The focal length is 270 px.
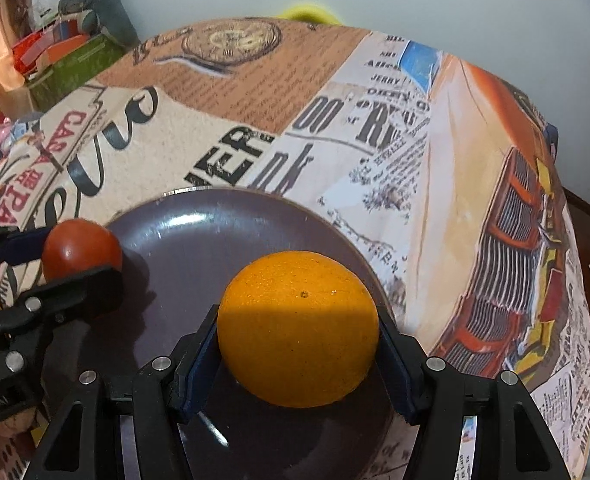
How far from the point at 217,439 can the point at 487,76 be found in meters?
0.451

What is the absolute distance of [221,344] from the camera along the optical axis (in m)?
0.091

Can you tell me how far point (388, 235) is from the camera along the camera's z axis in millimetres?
152

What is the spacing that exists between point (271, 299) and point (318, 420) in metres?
0.065

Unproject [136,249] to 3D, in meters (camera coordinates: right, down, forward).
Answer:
(-0.095, 0.005, 0.140)

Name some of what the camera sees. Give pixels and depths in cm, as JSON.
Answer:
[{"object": "orange", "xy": [298, 327], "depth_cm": 8.2}, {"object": "dark plate", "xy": [218, 228], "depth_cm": 14.9}]

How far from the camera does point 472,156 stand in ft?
0.579

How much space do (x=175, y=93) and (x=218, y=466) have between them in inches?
12.12

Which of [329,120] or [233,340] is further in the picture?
[329,120]

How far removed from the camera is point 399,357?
0.076 metres

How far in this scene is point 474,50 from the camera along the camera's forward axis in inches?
26.25

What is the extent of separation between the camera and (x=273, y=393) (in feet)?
0.265

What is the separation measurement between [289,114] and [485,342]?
0.230 metres

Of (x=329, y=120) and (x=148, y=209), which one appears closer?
(x=148, y=209)

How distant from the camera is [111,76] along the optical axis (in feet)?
0.844

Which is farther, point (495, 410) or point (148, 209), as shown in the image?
point (148, 209)

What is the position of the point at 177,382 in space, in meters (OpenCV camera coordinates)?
(-0.035, 0.042, 0.065)

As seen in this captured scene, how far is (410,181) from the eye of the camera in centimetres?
17.1
